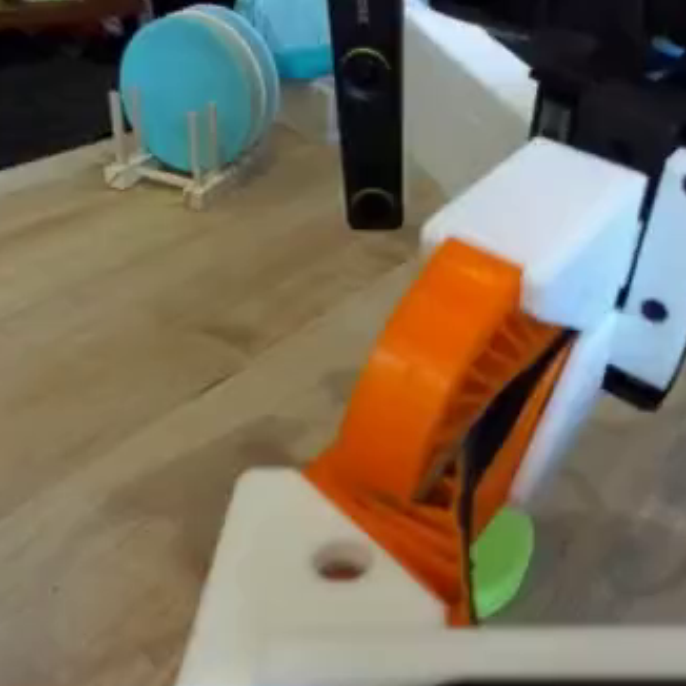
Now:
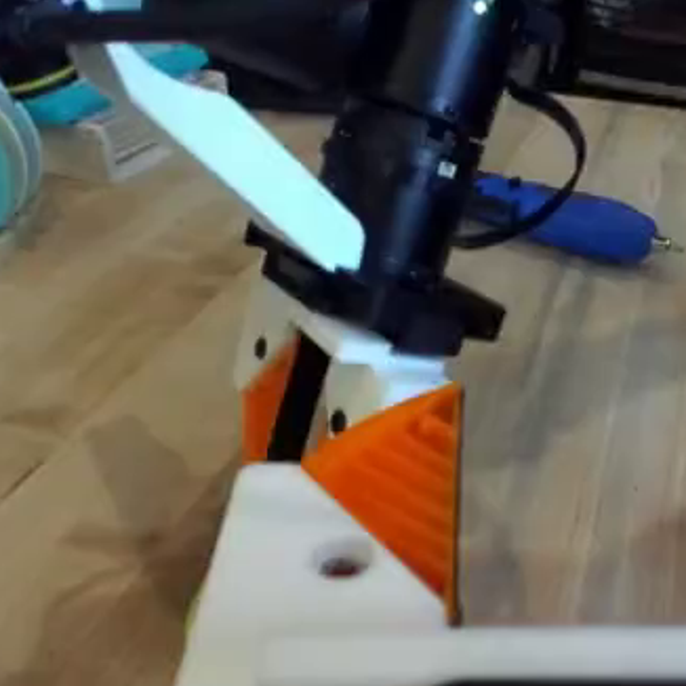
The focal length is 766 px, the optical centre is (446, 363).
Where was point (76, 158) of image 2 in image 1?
[302, 114]
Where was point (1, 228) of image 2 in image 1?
[229, 162]
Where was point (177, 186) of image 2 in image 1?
hidden
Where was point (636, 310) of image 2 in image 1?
out of view
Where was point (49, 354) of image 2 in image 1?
[250, 282]
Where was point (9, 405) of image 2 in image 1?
[210, 318]
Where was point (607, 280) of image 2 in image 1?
out of view
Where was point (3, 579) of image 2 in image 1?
[183, 466]
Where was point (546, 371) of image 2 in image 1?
out of view
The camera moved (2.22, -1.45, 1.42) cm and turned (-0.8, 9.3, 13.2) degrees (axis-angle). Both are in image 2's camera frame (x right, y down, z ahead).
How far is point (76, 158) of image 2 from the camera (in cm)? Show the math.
In image 1: (302, 114)
Lens distortion: small
Corrected for the turn = (302, 114) rotated by (0.8, -9.3, -13.2) degrees = (109, 146)
Disparity in x = 109 − 76 = 33 px
Pixels from centre = 109 − 446 = -337 px
Depth = (focal length × move right − pixels from centre × move ahead) ÷ disparity = (766 × 2.22 − (-337) × 1.42) ÷ 33 = (1700.52 − (-478.54)) ÷ 33 = 2179.06 ÷ 33 = 66.0 cm
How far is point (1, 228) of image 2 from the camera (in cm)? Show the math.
In image 1: (229, 162)
Lens distortion: small
Corrected for the turn = (229, 162) rotated by (0.8, -9.3, -13.2) degrees = (41, 210)
Disparity in x = 41 − 1 = 40 px
Pixels from centre = 41 − 446 = -405 px
Depth = (focal length × move right − pixels from centre × move ahead) ÷ disparity = (766 × 2.22 − (-405) × 1.42) ÷ 40 = (1700.52 − (-575.1)) ÷ 40 = 2275.62 ÷ 40 = 56.9 cm
